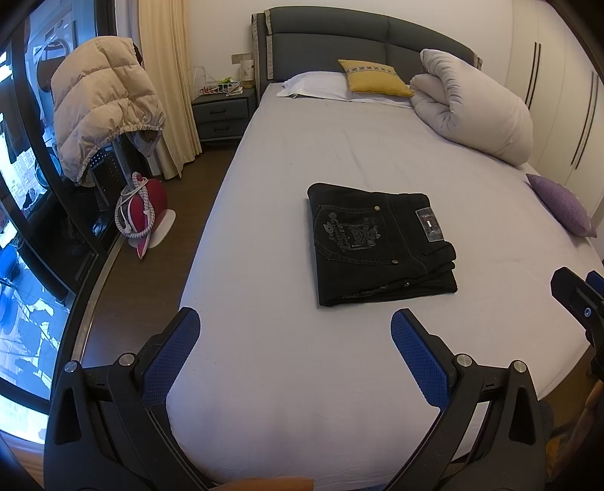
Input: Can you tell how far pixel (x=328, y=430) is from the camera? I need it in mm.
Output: 236 mm.
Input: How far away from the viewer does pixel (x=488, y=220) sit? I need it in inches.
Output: 19.3 in.
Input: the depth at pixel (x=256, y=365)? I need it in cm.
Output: 30.4 cm.
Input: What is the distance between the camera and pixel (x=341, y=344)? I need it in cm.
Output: 32.3 cm.
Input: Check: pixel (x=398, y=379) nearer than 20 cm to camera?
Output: Nope.
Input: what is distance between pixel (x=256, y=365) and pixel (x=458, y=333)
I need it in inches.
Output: 13.0 in.
